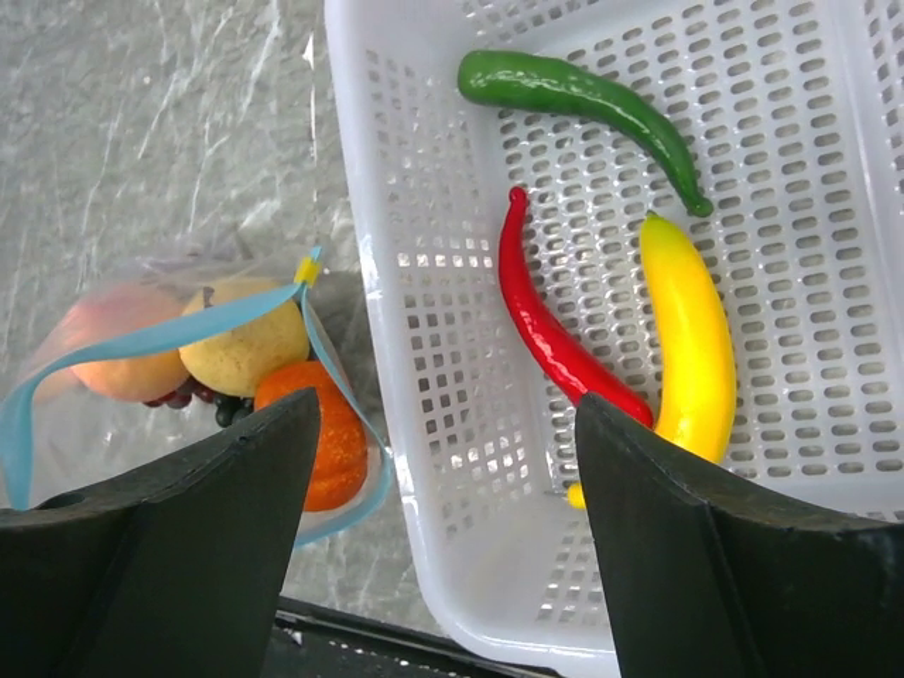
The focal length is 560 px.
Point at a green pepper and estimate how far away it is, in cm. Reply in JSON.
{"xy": [523, 81], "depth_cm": 30.1}
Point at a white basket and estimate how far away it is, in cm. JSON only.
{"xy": [783, 92], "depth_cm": 27.8}
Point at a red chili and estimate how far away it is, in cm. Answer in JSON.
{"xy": [562, 359], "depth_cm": 30.1}
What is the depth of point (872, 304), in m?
0.266
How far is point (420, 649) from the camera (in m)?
0.390
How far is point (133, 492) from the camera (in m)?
0.081
